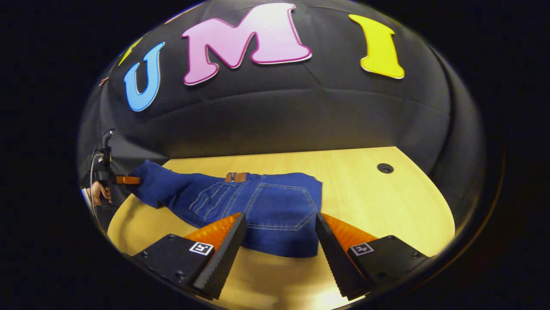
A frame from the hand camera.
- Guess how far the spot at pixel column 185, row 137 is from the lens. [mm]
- about 456 mm
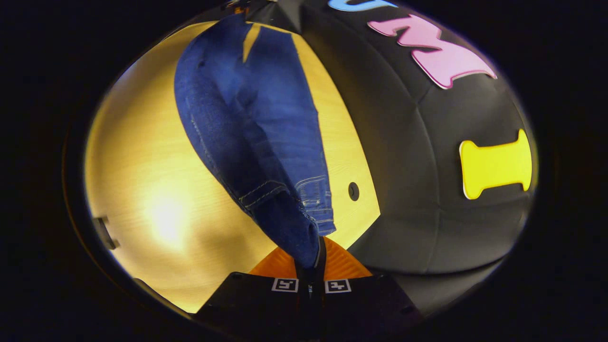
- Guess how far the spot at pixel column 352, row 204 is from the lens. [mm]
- about 396 mm
